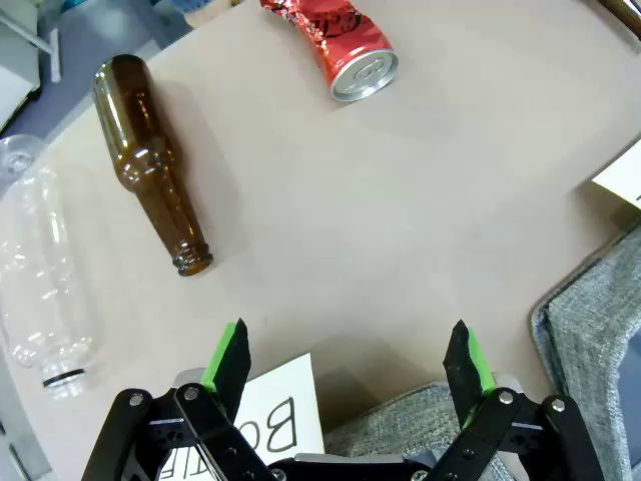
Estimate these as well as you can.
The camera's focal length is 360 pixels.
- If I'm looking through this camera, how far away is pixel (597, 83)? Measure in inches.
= 8.7
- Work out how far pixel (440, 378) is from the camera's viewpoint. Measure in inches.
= 8.9
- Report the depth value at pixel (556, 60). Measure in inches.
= 9.0
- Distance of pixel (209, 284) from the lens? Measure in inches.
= 10.2
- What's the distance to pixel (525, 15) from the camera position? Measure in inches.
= 9.3
